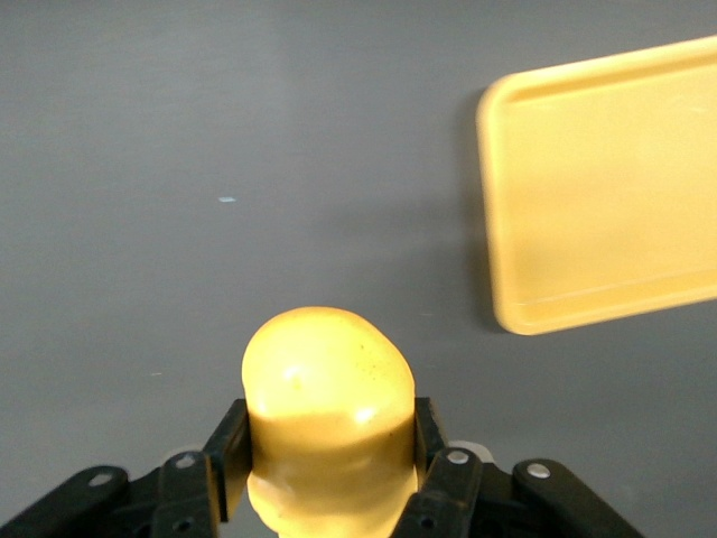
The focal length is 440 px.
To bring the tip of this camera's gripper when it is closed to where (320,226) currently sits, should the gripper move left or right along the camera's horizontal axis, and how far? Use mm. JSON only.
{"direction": "left", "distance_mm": 31}

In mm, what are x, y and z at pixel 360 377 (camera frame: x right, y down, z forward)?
(-1, 33, 140)

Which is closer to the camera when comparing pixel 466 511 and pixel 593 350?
pixel 466 511

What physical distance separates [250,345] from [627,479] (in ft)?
2.063

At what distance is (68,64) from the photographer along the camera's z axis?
377 mm

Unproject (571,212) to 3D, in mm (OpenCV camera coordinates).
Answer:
(218, -64, 449)

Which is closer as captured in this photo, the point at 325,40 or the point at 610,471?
the point at 325,40

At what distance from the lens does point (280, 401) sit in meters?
0.137

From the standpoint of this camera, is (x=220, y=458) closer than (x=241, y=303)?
Yes

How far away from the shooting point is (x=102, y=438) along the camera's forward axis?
497 mm

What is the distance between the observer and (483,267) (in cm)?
46.4

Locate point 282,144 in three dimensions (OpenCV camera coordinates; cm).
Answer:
(-7.5, -12.3, 41.1)

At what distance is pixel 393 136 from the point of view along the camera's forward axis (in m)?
0.416

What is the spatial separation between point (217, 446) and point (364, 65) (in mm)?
364

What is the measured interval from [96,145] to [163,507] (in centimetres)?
40.4

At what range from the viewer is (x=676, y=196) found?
45.3 centimetres

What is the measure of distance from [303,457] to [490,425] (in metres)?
0.450

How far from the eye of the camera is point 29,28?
36.7cm

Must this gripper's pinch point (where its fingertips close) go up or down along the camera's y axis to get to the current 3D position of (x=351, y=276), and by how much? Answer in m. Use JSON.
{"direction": "up", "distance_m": 0.060}

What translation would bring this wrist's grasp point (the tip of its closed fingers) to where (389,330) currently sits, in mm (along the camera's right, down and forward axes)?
(40, 0, 316)

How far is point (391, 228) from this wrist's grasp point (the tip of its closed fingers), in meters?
0.303

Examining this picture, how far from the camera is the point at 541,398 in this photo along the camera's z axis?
52.4cm

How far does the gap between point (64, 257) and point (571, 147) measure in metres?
0.517

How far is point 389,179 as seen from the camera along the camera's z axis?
428 mm

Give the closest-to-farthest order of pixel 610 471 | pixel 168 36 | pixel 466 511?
pixel 466 511
pixel 168 36
pixel 610 471

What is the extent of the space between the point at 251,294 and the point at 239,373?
97 mm

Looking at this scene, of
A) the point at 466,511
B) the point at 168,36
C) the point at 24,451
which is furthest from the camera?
the point at 24,451
